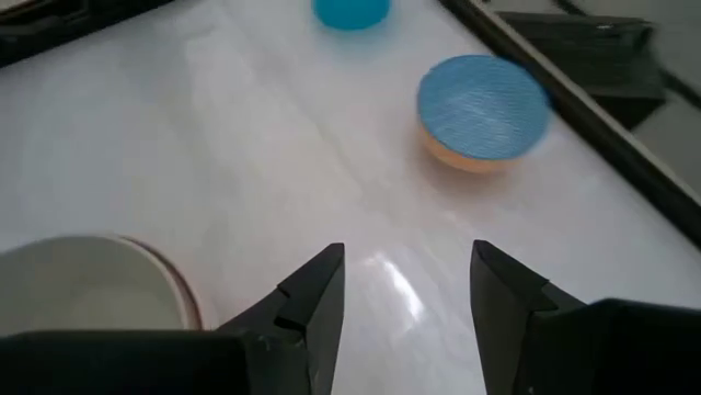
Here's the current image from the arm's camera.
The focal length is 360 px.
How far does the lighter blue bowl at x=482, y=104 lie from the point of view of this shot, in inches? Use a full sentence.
The z-distance from the camera to the lighter blue bowl at x=482, y=104 is 12.8 inches.
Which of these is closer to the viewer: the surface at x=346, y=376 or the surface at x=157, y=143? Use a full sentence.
Weighing the surface at x=346, y=376 against the surface at x=157, y=143 for camera distance, the nearer is the surface at x=346, y=376.
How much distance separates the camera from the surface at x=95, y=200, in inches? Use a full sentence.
The estimated depth of the surface at x=95, y=200 from the camera is 13.5 inches.
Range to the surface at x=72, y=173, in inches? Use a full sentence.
The scene depth at the surface at x=72, y=173 is 14.1 inches.
